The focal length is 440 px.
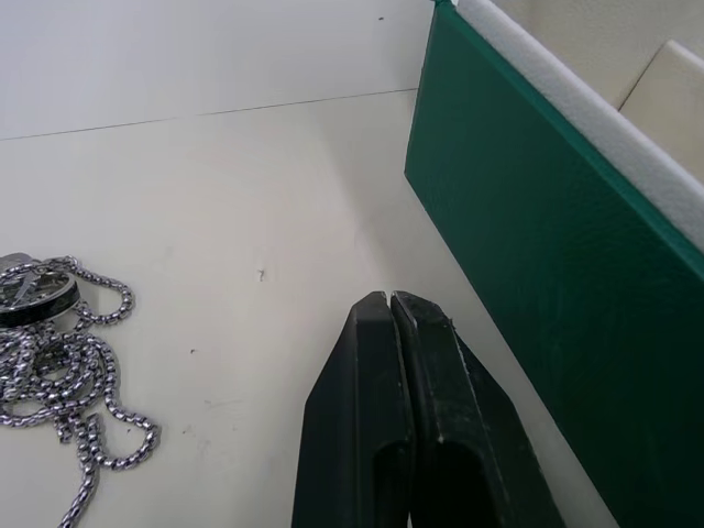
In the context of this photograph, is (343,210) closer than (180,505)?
No

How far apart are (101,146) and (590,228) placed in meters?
0.154

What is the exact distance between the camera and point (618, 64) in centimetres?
12.9

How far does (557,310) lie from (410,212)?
0.061 meters

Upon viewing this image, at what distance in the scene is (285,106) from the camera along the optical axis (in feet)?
0.555

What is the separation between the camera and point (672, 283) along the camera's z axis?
0.063 m

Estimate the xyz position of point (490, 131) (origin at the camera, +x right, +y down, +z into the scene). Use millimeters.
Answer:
(31, -29, 93)

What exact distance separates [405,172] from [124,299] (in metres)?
0.093

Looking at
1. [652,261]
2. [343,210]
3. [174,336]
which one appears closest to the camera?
[652,261]

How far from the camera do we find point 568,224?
0.078 m

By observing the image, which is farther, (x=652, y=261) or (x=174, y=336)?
(x=174, y=336)

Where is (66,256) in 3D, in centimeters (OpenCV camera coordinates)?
(-8.0, -0.3, 12.1)

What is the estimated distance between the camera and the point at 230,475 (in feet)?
0.297

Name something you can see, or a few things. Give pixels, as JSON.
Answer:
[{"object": "chain", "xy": [55, 364]}]

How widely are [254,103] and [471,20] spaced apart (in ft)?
0.331

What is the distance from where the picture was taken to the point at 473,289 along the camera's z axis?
122 millimetres

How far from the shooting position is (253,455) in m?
0.093

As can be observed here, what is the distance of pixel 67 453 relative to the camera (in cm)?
9.2
